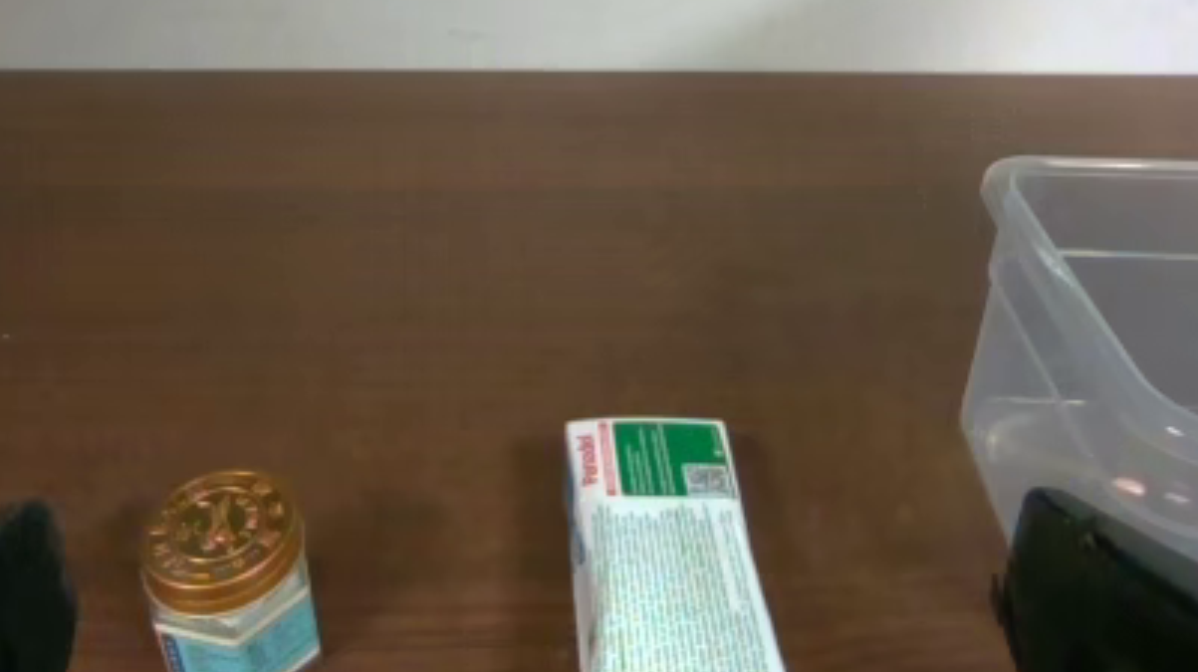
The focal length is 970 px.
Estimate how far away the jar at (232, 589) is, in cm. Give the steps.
Physical size ≈ 3.8 cm
Edges: (151, 601), (308, 579)
Apparent size = sqrt((308 - 151)^2 + (601 - 579)^2) = 159 px
Distance = focal length * physical size / apparent size = 970 * 3.8 / 159 = 23.2 cm
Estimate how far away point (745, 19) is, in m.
0.617
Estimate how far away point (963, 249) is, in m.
0.454
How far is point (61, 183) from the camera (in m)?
0.504
